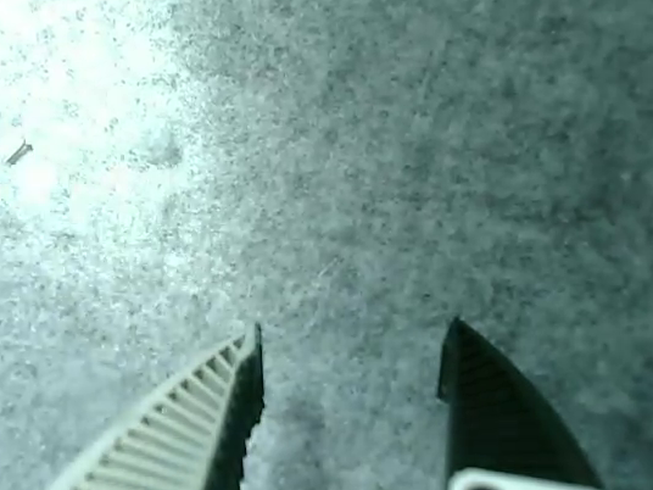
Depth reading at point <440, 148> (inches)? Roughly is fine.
5
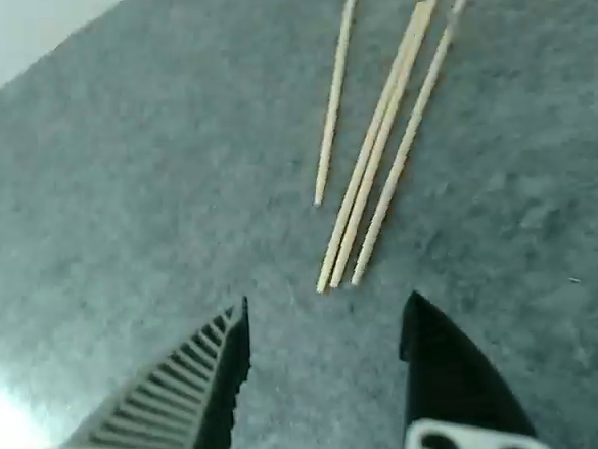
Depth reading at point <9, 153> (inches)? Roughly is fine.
13
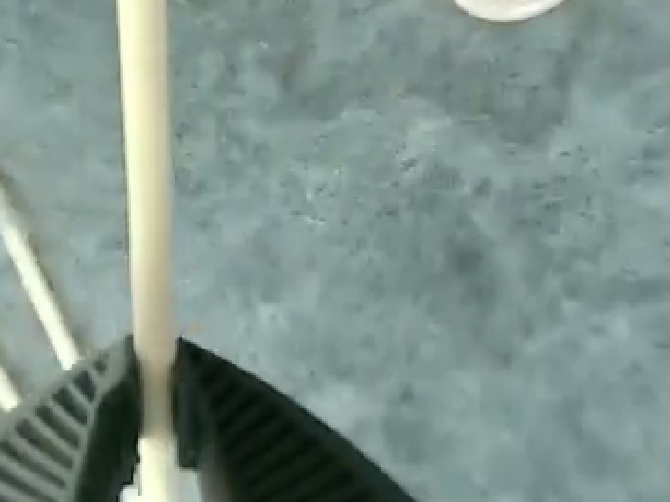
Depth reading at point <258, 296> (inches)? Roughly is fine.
9
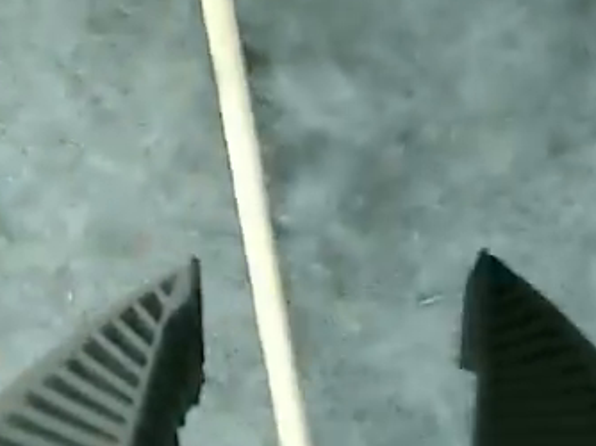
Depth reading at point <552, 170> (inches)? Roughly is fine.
6
